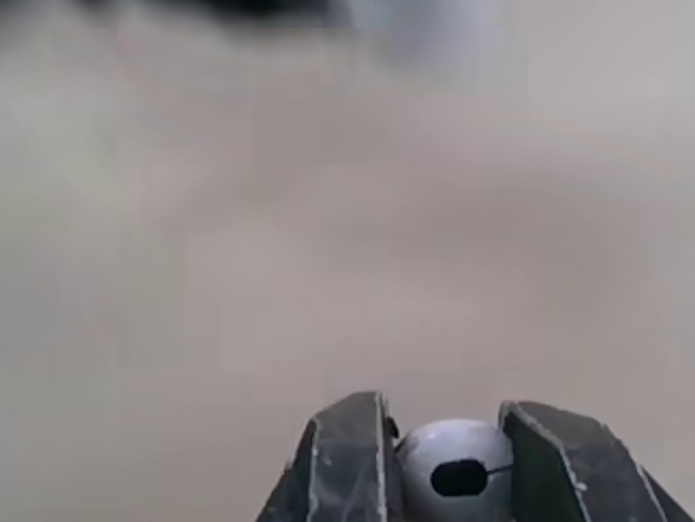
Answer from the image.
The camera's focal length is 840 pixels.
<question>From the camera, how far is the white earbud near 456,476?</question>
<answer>0.089 m.</answer>
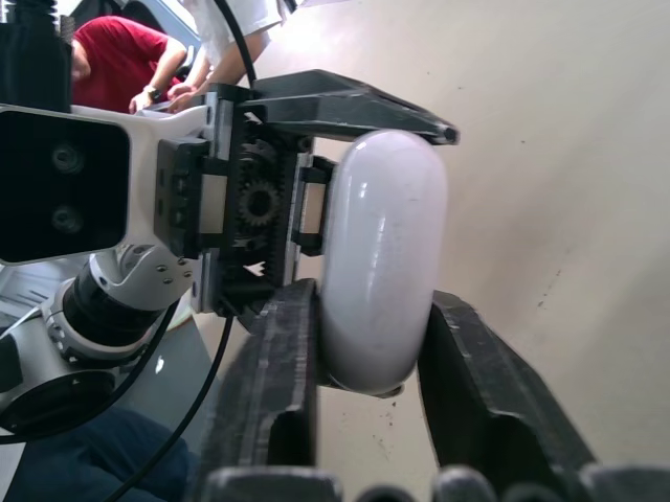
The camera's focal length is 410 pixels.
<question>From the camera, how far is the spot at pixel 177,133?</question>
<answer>0.144 m.</answer>
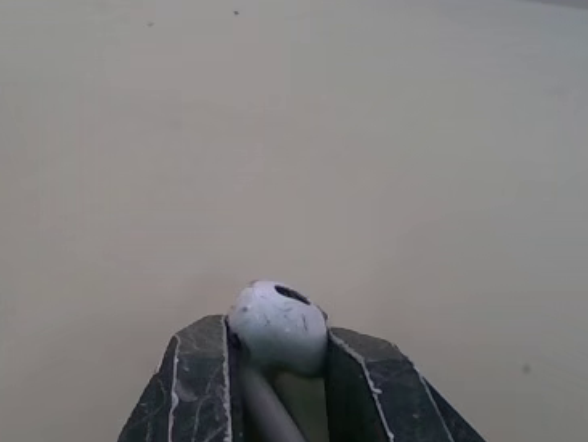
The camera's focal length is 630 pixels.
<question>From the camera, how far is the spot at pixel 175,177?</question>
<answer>0.118 m.</answer>
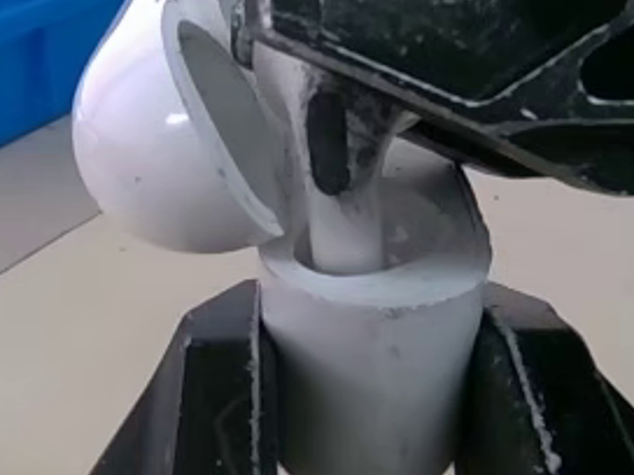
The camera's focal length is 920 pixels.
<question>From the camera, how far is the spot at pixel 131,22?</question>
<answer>0.069 m.</answer>
